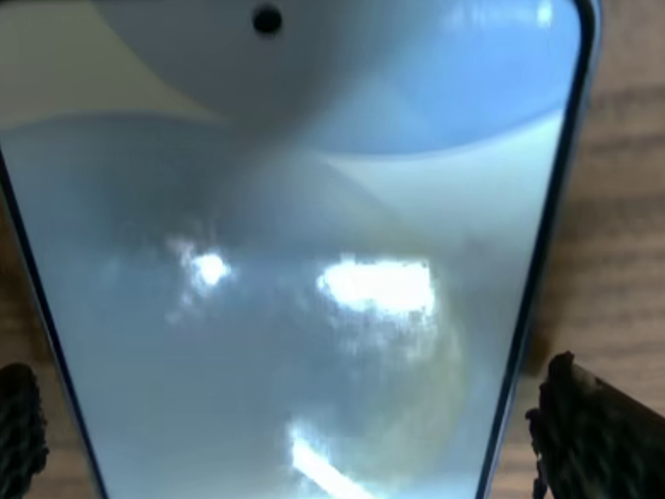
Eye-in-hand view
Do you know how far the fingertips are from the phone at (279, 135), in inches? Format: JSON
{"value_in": 1.9}

